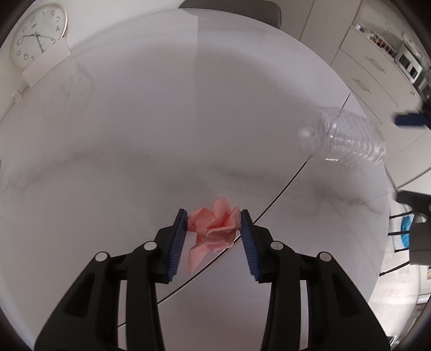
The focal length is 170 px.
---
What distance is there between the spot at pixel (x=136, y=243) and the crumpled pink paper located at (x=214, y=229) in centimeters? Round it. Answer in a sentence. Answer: In the real scene, the spot at pixel (x=136, y=243) and the crumpled pink paper located at (x=214, y=229) are separated by 7cm, point to point.
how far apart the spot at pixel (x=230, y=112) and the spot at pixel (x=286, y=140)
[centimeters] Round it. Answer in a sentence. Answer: Going straight from the spot at pixel (x=230, y=112) to the spot at pixel (x=286, y=140) covers 7cm.
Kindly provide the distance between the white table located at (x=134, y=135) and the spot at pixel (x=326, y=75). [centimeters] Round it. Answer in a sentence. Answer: A straight line from the white table located at (x=134, y=135) to the spot at pixel (x=326, y=75) would be 38cm long.
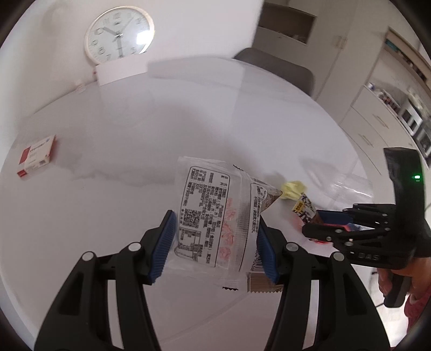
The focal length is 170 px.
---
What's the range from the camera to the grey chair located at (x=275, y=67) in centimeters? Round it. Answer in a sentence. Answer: The distance from the camera to the grey chair located at (x=275, y=67) is 72cm.
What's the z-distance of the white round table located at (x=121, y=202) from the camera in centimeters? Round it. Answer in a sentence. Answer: The camera is separated from the white round table located at (x=121, y=202) by 23cm.
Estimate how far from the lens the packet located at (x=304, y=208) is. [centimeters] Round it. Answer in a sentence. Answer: The scene depth at the packet located at (x=304, y=208) is 17cm.
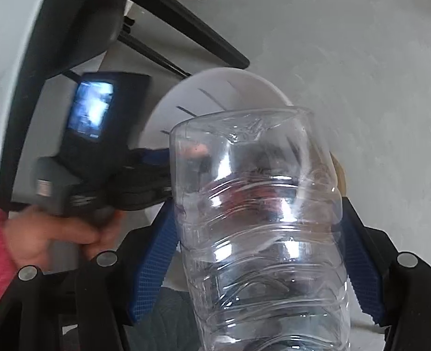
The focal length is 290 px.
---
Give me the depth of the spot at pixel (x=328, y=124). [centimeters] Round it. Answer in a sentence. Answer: The spot at pixel (x=328, y=124) has a depth from the camera of 79cm.
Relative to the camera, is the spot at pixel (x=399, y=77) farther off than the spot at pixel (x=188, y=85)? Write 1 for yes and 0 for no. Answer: 1
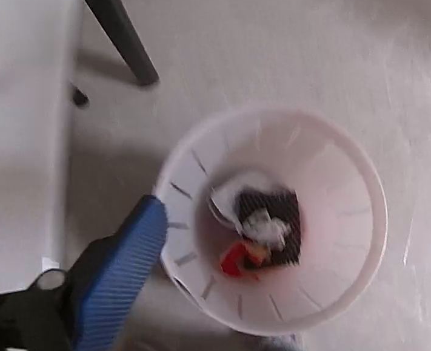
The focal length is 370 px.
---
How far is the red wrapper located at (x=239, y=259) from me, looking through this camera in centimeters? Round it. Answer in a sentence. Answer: Measured from the camera, the red wrapper located at (x=239, y=259) is 56cm away.
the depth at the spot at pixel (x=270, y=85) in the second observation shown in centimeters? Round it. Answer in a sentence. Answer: From where the picture was taken, the spot at pixel (x=270, y=85) in the second observation shown is about 57cm away.
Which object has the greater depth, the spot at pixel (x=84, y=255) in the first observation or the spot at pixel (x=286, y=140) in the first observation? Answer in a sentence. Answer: Ranking the spot at pixel (x=84, y=255) in the first observation and the spot at pixel (x=286, y=140) in the first observation by depth, the farther comes out as the spot at pixel (x=286, y=140) in the first observation.
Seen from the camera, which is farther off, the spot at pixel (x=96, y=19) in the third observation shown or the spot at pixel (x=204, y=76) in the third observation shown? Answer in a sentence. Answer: Given the spot at pixel (x=96, y=19) in the third observation shown and the spot at pixel (x=204, y=76) in the third observation shown, the farther one from the lens is the spot at pixel (x=96, y=19) in the third observation shown.
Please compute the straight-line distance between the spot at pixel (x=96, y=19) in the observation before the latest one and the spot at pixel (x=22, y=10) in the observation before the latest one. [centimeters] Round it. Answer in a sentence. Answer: A string stretched from the spot at pixel (x=96, y=19) in the observation before the latest one to the spot at pixel (x=22, y=10) in the observation before the latest one would measure 46cm.
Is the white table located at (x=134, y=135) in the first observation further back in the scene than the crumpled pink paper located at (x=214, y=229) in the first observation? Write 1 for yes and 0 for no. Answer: 1
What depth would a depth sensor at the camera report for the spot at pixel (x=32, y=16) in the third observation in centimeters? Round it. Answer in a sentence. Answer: Relative to the camera, the spot at pixel (x=32, y=16) in the third observation sits at a depth of 25cm.
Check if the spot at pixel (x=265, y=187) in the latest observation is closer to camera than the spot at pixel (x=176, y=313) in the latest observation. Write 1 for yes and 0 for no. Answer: 1
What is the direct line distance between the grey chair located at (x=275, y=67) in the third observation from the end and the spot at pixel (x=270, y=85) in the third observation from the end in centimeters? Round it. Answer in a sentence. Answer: In the real scene, the grey chair located at (x=275, y=67) in the third observation from the end and the spot at pixel (x=270, y=85) in the third observation from the end are separated by 28cm, point to point.
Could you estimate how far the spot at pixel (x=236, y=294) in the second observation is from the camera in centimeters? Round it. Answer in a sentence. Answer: The depth of the spot at pixel (x=236, y=294) in the second observation is 18cm.
